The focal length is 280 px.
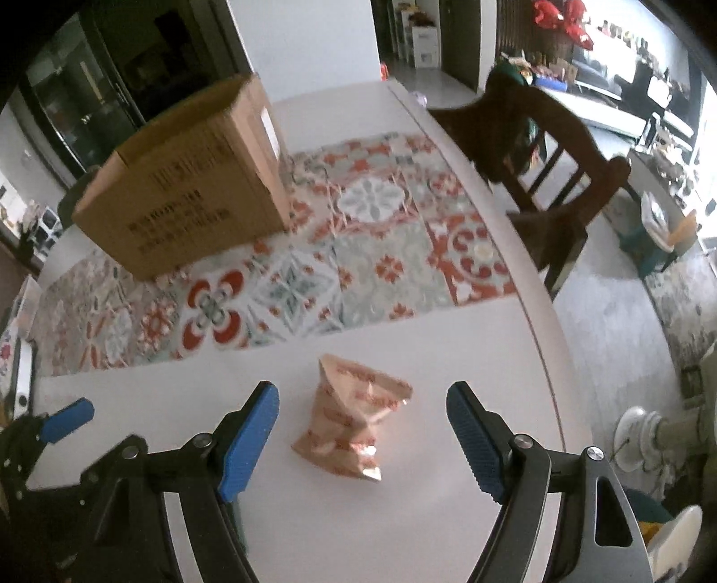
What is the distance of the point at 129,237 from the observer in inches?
8.40

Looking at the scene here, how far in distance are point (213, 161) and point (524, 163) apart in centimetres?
48.7

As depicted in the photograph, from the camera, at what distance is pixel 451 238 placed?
24.5 cm

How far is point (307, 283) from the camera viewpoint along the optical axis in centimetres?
24.5

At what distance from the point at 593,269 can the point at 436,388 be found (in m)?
1.295

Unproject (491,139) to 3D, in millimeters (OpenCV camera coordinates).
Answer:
(276, -364, 466)

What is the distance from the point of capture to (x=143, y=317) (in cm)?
26.3

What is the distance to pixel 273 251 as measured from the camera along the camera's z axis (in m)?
0.269

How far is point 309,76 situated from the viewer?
0.942 metres

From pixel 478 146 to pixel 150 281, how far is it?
65.9cm

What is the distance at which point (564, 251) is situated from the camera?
0.319 meters

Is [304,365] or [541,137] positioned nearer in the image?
[304,365]

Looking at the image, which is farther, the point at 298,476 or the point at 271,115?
the point at 271,115

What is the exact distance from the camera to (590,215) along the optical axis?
0.882ft

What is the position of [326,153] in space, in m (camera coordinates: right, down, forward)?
(-0.051, -0.215, 0.338)

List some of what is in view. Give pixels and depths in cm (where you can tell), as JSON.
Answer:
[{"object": "dark wooden chair", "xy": [575, 134]}, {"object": "tiled runner", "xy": [359, 251], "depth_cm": 25.3}, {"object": "crumpled pink snack bag", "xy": [354, 428], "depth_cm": 15.1}]

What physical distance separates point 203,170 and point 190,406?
20.8 cm

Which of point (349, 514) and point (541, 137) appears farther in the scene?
point (541, 137)
